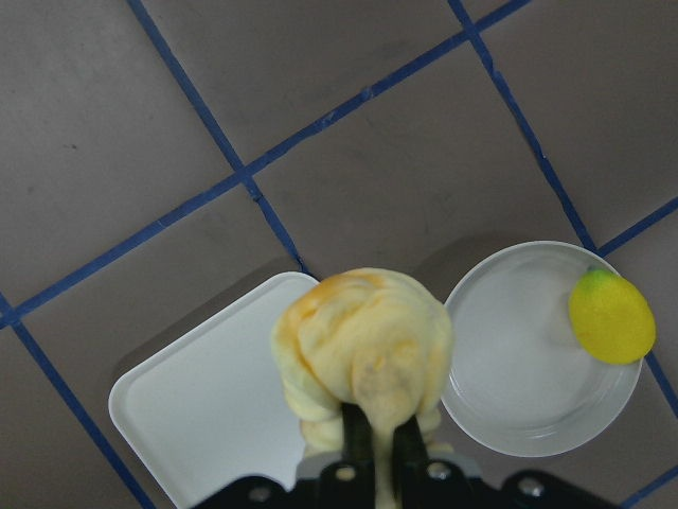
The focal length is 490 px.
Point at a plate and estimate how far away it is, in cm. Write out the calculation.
Location: (528, 395)
Edge pixels: (539, 456), (546, 240)
Size in the image = √((546 - 539)² + (456 - 240)²) = 216 px
Real size ≈ 20.3 cm
Depth = focal length × real size / size in the image = 490 × 20.3 / 216 = 46.1 cm
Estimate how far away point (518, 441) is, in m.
0.465
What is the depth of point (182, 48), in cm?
42.2
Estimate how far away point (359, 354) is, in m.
0.154
